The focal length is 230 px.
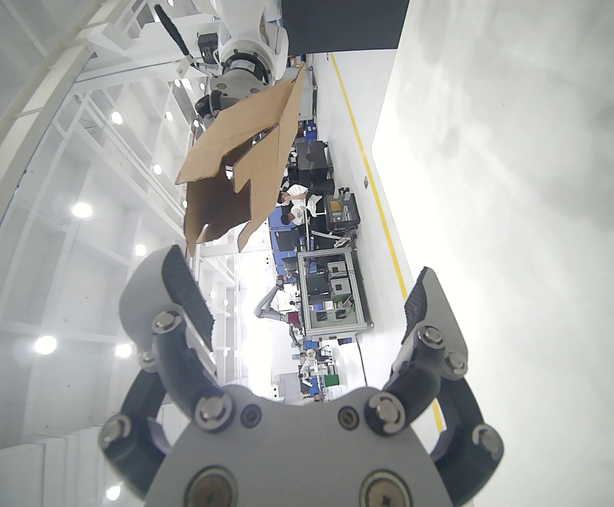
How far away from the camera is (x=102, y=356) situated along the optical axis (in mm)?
4684

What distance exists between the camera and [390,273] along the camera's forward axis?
7.466 feet

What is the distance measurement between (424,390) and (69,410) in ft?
21.88

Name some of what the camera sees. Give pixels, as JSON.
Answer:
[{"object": "carton", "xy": [241, 174]}]

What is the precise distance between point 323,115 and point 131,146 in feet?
16.08

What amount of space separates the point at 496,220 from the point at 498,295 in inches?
4.09

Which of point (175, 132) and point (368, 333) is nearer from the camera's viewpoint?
point (368, 333)

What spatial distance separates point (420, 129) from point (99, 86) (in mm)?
7700

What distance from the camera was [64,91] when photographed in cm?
428.6

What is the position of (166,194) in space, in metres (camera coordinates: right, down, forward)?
(-3.834, -1.778, 6.496)

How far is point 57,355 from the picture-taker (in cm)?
394.5

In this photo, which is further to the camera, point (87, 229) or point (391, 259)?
point (87, 229)

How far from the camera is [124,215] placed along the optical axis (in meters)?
5.45

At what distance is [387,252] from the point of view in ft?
7.52

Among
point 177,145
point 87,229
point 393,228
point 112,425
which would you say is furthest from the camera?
point 177,145

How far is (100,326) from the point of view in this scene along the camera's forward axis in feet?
15.44

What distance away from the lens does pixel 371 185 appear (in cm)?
253.6

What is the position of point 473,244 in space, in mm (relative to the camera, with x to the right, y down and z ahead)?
(265, -18, 340)
